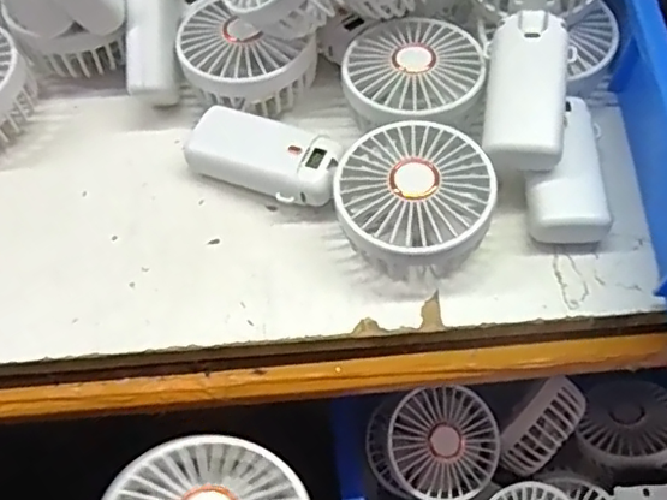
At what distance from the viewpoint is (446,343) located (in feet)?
1.25

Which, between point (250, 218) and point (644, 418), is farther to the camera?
point (644, 418)

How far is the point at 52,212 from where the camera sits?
16.14 inches

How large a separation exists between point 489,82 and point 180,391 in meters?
0.25

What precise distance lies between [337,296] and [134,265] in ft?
0.39

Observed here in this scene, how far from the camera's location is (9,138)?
437 millimetres

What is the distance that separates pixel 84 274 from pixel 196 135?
10.4cm

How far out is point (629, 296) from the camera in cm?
37.7

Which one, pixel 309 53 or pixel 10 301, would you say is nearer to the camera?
pixel 10 301

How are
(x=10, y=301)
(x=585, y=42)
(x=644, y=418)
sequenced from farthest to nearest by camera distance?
1. (x=644, y=418)
2. (x=585, y=42)
3. (x=10, y=301)

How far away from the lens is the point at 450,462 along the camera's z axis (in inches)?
20.11

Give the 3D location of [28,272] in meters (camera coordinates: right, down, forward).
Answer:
(-0.172, 0.012, 0.389)

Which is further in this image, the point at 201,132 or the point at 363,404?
the point at 363,404

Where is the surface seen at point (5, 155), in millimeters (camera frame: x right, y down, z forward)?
(-207, -60, 435)

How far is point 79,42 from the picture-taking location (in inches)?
16.88

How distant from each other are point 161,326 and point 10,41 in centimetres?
20.3

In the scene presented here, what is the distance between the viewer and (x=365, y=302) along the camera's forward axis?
14.83 inches

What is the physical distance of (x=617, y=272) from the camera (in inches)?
15.17

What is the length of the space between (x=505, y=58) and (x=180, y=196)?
0.21m

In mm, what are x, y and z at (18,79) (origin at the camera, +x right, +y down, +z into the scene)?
(-192, -104, 417)

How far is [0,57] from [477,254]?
31.2 cm

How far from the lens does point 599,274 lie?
384 mm

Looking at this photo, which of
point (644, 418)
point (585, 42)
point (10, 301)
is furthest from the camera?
point (644, 418)
